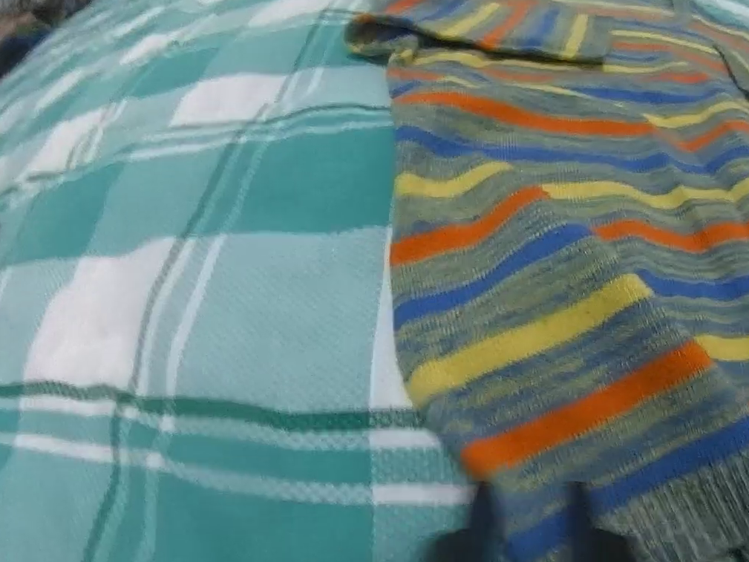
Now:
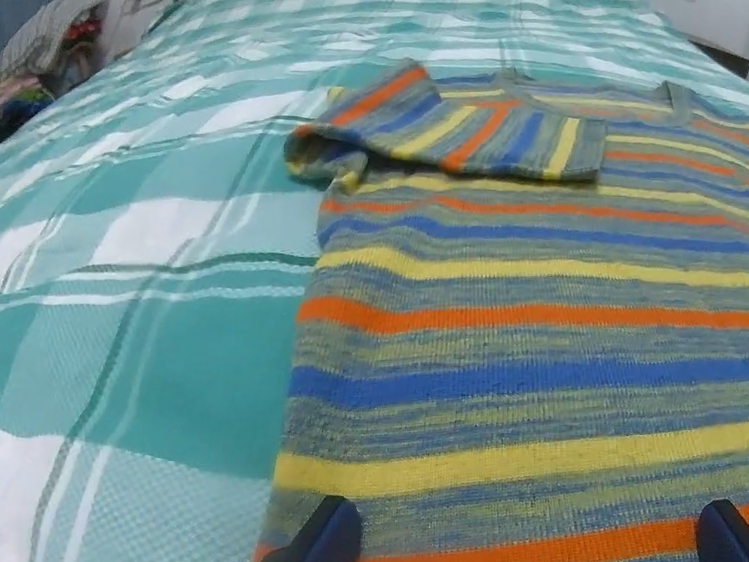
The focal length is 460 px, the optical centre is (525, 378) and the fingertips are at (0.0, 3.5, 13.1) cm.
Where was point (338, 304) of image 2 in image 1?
[418, 131]
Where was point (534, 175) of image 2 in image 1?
[553, 56]
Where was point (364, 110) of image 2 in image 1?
[410, 4]
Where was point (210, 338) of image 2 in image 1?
[308, 159]
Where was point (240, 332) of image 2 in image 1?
[334, 154]
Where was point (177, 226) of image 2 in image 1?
[250, 95]
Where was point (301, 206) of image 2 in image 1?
[365, 74]
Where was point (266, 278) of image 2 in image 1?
[350, 119]
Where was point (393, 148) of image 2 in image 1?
[440, 31]
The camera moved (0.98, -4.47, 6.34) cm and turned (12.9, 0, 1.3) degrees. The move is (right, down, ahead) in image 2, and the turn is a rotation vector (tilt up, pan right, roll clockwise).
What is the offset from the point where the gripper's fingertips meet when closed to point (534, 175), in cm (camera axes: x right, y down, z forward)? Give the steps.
Same point in image 1: (553, 56)
Lens distortion: too large to triangulate
Depth by eye ≈ 23.1 cm
Right of the camera ≈ 0.5 cm
Down from the camera ≈ -10.9 cm
Offset = (right, down, depth) - fingertips = (0.5, -10.9, 23.1) - (0.0, 3.5, 13.1) = (0.5, -14.4, 10.0) cm
Between the fingers? no
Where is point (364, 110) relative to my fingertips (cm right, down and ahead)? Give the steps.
Same point in image 1: (410, 4)
Lens distortion: too large to triangulate
Depth by eye ≈ 24.4 cm
Right of the camera ≈ -10.3 cm
Down from the camera ≈ -17.1 cm
Offset = (right, down, depth) - fingertips = (-10.3, -17.1, 24.4) - (0.0, 3.5, 13.1) = (-10.3, -20.6, 11.3) cm
Between the fingers? no
